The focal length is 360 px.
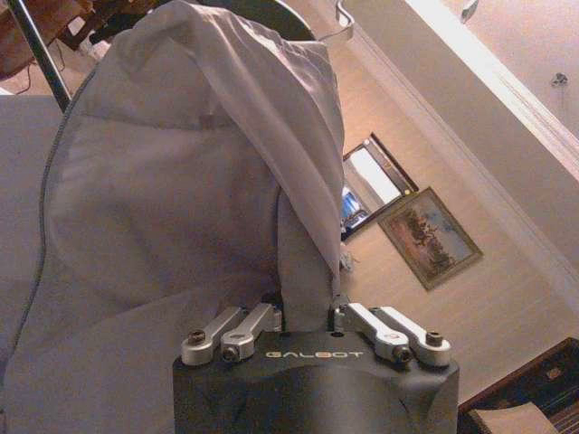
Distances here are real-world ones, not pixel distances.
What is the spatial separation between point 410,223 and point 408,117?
3.663 ft

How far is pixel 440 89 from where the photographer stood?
127.34 inches

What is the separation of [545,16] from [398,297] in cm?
244.3

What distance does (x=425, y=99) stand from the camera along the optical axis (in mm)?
3606

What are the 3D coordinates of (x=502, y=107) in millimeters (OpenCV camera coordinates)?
(1618, -838, 2611)

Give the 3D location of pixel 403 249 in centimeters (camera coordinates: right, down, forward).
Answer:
(116.7, 29.4, 350.6)

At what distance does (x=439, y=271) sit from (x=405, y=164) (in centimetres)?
112.5

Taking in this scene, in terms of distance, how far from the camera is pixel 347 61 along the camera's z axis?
3908mm

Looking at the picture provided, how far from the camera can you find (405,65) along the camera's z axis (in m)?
3.532

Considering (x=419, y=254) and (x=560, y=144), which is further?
(x=419, y=254)

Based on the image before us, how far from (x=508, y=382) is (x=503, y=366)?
0.547 feet

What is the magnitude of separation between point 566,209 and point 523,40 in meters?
1.355

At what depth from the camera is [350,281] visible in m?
3.580

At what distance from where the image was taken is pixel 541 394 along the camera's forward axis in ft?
9.639

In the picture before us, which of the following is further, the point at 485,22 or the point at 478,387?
the point at 478,387

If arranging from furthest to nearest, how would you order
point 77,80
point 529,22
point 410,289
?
point 410,289 → point 77,80 → point 529,22

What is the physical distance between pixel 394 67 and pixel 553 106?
1.768m

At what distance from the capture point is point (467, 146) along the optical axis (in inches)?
137.07

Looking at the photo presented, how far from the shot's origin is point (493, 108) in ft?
8.921

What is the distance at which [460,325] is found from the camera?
331.7 centimetres

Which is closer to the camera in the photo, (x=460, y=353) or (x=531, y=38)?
(x=531, y=38)

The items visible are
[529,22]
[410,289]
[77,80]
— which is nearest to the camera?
[529,22]

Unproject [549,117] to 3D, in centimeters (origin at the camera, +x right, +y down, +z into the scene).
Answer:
(180.9, -69.6, 239.9)
